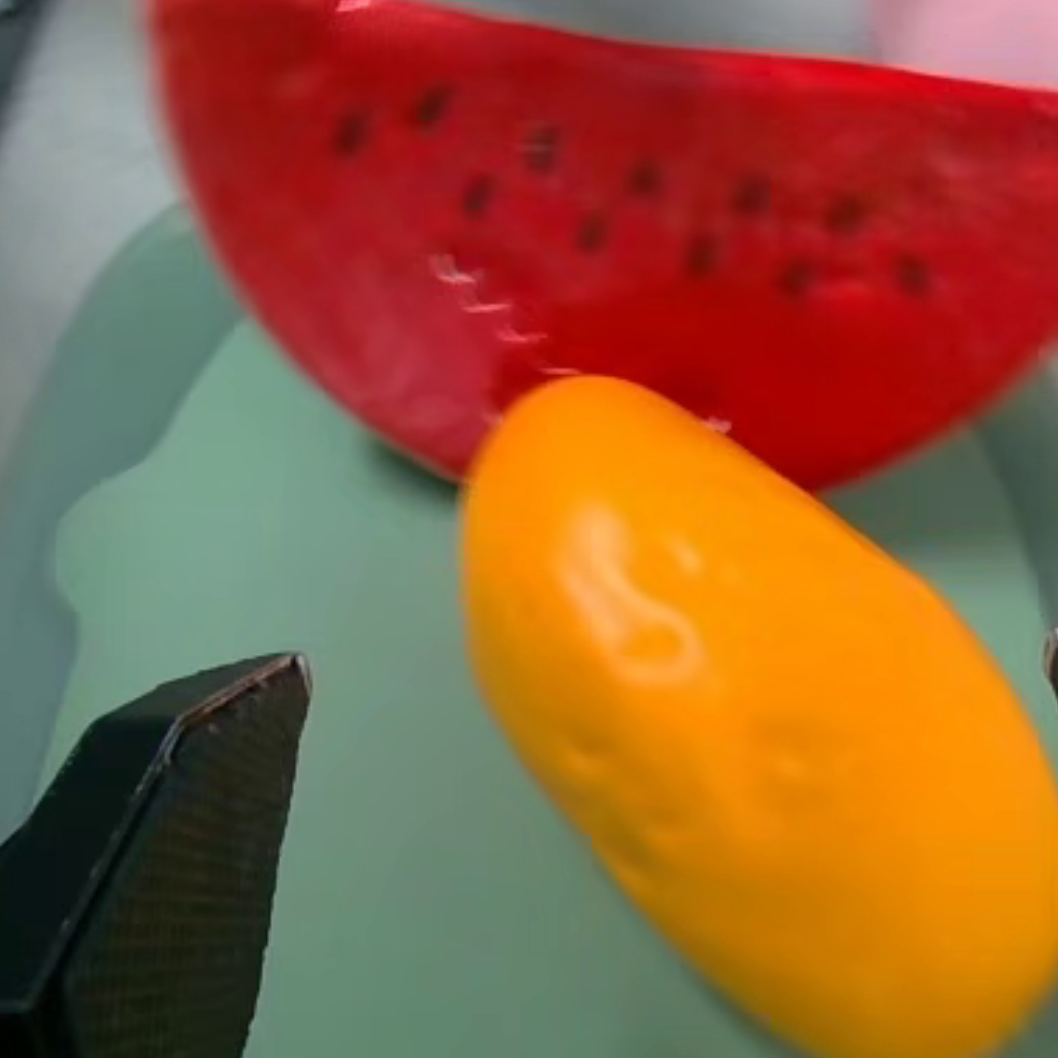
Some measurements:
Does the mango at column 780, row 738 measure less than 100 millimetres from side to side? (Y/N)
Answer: Y
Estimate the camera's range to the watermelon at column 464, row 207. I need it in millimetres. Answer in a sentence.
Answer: From the lens, the watermelon at column 464, row 207 is about 177 millimetres away.
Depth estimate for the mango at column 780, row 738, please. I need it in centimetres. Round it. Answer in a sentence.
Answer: The camera sees the mango at column 780, row 738 at a depth of 13 centimetres.
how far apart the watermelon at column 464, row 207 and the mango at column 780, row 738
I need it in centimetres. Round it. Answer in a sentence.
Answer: The watermelon at column 464, row 207 and the mango at column 780, row 738 sit about 10 centimetres from each other.
